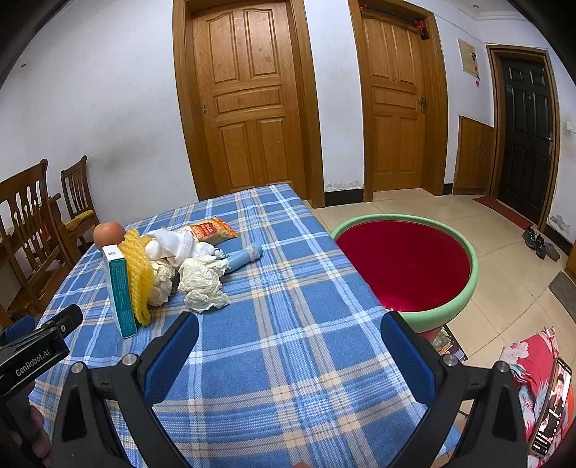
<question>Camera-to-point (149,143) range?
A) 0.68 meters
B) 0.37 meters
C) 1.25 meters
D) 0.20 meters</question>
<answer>C)</answer>
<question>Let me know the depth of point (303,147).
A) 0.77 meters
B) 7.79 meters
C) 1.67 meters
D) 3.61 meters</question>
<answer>C)</answer>
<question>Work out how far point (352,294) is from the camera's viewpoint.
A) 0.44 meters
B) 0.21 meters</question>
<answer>B)</answer>
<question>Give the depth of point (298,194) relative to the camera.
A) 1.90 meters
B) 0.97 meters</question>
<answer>A)</answer>
